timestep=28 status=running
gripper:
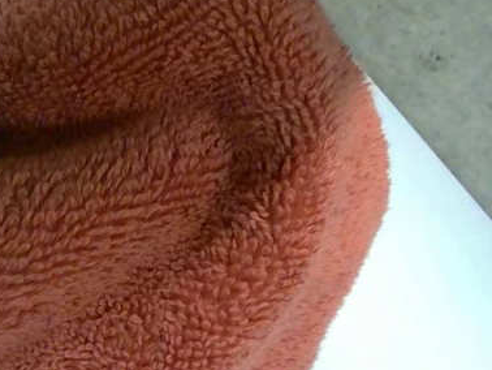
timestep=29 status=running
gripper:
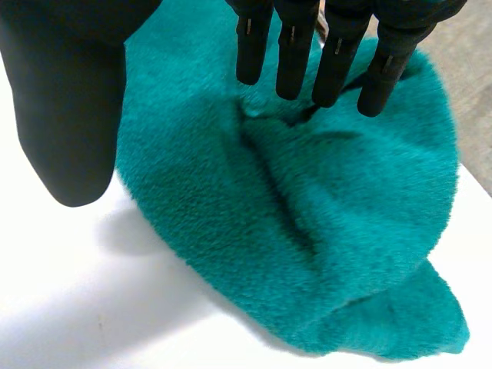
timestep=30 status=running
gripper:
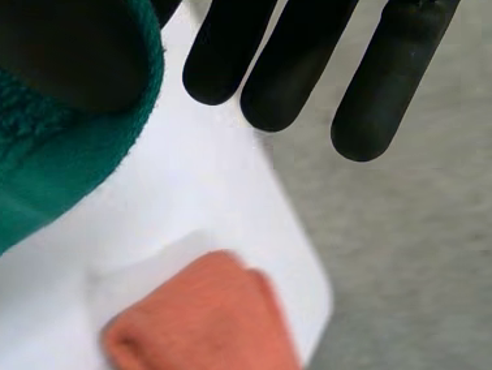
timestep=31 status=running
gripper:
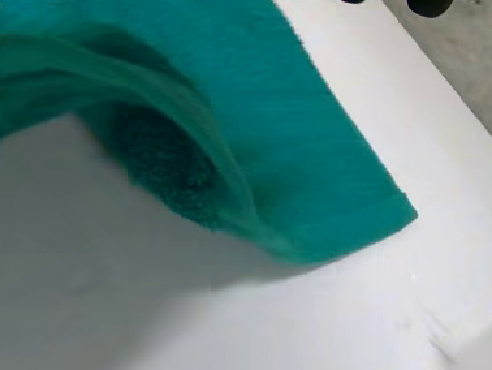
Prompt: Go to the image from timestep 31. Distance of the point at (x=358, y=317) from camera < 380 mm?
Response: yes

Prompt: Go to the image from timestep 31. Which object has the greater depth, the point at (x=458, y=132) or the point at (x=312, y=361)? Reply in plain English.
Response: That would be the point at (x=458, y=132).

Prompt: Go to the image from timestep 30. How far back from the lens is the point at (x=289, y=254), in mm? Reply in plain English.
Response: It's 690 mm away.

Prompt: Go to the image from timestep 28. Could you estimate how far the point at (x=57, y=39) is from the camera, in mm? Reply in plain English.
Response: It's about 74 mm away.

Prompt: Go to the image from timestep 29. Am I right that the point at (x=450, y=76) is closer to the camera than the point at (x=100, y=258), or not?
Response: no

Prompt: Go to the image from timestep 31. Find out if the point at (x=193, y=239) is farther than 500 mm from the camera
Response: no

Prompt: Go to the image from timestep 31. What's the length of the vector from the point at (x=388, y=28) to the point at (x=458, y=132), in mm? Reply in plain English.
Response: My estimate is 142 mm.

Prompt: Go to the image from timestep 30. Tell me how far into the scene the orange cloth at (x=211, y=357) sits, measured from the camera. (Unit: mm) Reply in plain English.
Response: Around 390 mm.

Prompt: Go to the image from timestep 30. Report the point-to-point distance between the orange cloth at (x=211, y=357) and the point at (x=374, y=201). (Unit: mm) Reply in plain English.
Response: Approximately 383 mm.

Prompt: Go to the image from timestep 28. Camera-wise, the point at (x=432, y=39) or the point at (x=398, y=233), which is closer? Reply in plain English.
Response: I'd say the point at (x=398, y=233).

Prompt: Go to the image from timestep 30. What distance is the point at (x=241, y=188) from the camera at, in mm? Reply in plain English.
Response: Estimated at 647 mm.

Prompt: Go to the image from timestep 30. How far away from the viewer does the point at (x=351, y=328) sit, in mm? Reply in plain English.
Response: Estimated at 777 mm.

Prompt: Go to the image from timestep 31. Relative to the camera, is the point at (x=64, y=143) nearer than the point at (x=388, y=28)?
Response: yes

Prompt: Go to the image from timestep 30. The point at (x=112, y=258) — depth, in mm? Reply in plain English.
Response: About 420 mm.

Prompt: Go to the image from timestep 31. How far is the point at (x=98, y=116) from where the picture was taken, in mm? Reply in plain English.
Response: Approximately 204 mm.

